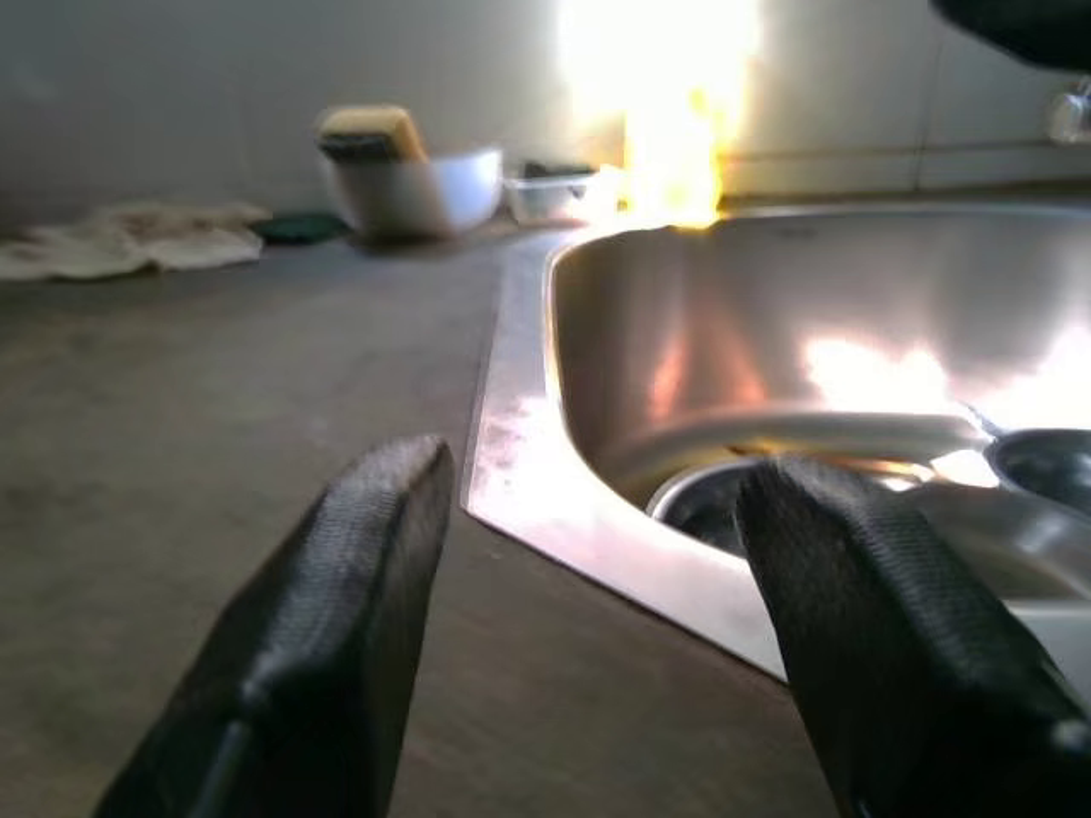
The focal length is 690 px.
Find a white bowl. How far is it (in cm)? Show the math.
Location: (416, 186)
Opposite edges: (333, 199), (500, 191)
Size in the image = sqrt((500 - 333)^2 + (199 - 191)^2) = 167 px
Physical size: about 12.5 cm
Distance = focal length * physical size / size in the image = 690 * 12.5 / 167 = 51.6 cm
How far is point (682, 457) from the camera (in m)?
0.56
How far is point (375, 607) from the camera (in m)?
0.06
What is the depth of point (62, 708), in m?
0.13
